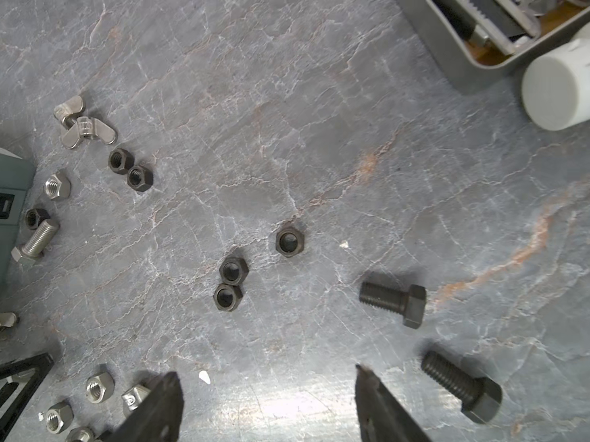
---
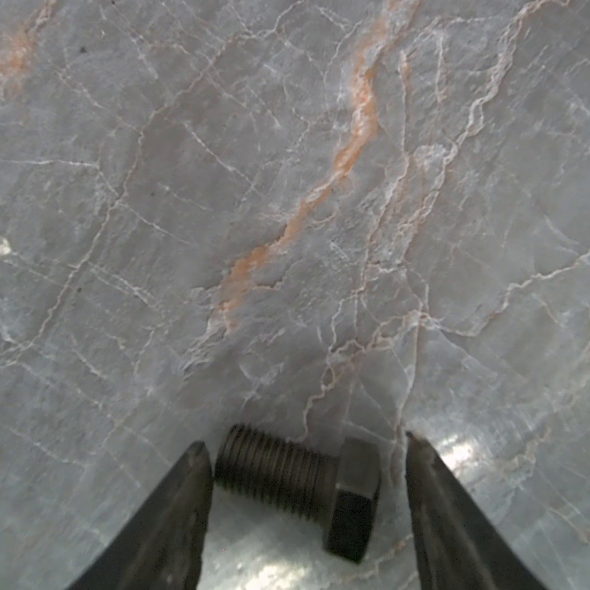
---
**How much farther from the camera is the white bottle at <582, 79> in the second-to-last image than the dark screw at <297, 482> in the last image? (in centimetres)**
4.6 cm

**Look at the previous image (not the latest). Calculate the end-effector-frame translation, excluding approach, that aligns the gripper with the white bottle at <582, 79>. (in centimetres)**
right 15.7 cm, up 9.0 cm

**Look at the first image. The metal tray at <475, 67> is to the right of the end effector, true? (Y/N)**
Y

